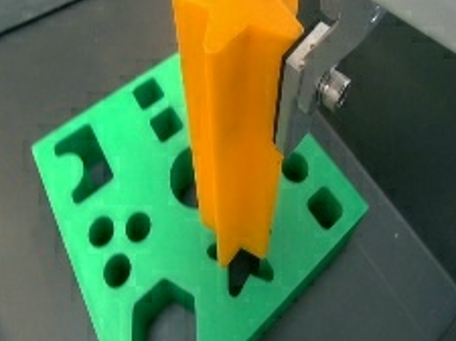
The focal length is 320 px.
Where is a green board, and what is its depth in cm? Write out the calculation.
Position in the image: (118, 177)
Endpoints: (67, 124), (266, 323)
Size in the image = √((266 − 67)² + (323 − 124)²) = 281 px
Physical size ≈ 23.7 cm
Depth = focal length × physical size / size in the image = 320 × 23.7 / 281 = 27.0 cm
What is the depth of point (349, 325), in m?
0.282
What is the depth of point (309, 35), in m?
0.109
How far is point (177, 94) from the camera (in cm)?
33.6
